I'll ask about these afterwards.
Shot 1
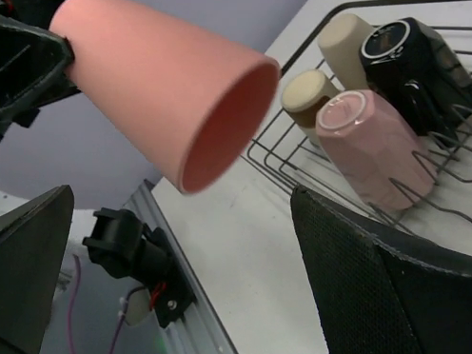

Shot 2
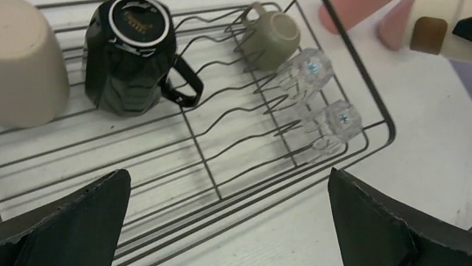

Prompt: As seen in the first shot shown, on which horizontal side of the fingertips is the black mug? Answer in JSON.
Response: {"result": "right"}

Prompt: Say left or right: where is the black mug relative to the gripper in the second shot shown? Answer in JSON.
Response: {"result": "left"}

